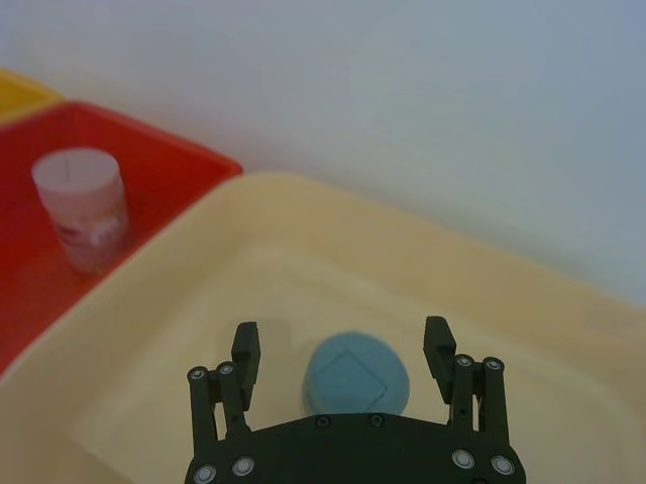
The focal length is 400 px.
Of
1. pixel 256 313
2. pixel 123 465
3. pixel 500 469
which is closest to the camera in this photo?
pixel 500 469

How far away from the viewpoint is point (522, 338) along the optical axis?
27.8 cm

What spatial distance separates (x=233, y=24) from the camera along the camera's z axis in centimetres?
31.3

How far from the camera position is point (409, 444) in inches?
4.10

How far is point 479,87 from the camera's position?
27.2 centimetres

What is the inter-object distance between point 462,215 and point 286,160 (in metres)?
0.163

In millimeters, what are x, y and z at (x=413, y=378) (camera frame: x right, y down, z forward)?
(56, 87, 252)

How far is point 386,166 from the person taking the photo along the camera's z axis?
0.332 m

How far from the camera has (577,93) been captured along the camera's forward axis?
25.1 cm

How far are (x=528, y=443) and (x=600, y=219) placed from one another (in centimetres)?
16.6

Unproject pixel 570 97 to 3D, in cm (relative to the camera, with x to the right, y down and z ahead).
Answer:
(15.9, -9.4, 25.4)

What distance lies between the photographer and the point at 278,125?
35.0cm

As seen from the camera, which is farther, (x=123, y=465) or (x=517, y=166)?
(x=517, y=166)

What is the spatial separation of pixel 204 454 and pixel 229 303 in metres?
0.175

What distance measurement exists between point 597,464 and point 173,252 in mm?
283

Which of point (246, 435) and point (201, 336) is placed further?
point (201, 336)

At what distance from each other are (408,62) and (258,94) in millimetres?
130

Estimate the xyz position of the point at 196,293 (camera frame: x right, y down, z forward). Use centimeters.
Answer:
(-8.8, 3.6, 27.1)

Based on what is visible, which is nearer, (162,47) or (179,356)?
(179,356)

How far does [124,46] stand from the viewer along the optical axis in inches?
14.23

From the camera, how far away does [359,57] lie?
0.293 metres

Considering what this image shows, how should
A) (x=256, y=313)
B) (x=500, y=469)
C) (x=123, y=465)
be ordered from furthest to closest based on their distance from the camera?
(x=256, y=313) → (x=123, y=465) → (x=500, y=469)

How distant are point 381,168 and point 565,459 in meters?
0.236
